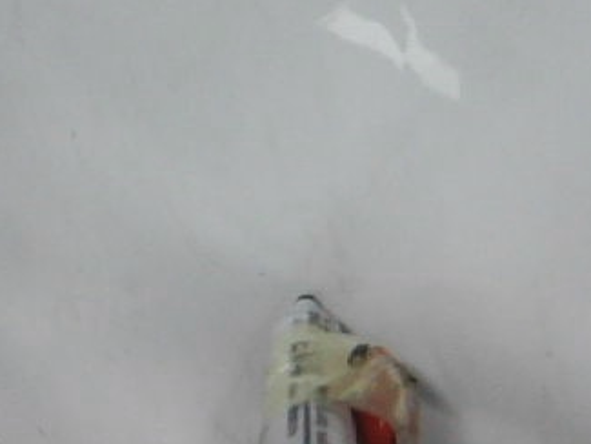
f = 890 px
> In terms of depth, which comes first from the camera: pixel <8, 197> or pixel <204, 441>? Tell me briefly.
That's pixel <204, 441>.
> In terms of depth, which comes first from the camera: pixel <280, 373> or pixel <93, 290>? Tell me briefly.
That's pixel <280, 373>.
> In terms of depth, which comes first from the camera: pixel <151, 308> or pixel <428, 130>? Tell me briefly.
That's pixel <428, 130>.
> Give the depth of pixel <366, 106> relative to the camera. Tell me briefly.
Approximately 21.1 cm.
